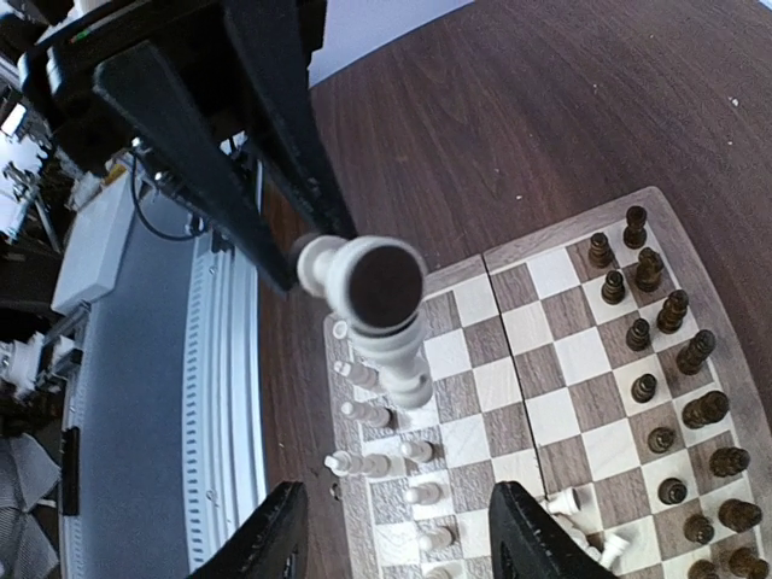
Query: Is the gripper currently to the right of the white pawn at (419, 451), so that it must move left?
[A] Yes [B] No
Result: [B] No
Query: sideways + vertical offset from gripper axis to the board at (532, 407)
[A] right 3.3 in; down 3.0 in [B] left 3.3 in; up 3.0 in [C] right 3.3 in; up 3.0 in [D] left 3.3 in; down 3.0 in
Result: [A] right 3.3 in; down 3.0 in
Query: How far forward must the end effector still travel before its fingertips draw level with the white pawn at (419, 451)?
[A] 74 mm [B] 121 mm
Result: [B] 121 mm
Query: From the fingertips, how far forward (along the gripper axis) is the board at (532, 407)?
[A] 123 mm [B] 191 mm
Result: [A] 123 mm
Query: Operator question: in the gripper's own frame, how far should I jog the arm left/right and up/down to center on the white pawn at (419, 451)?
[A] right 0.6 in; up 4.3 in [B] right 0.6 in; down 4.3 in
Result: [B] right 0.6 in; down 4.3 in
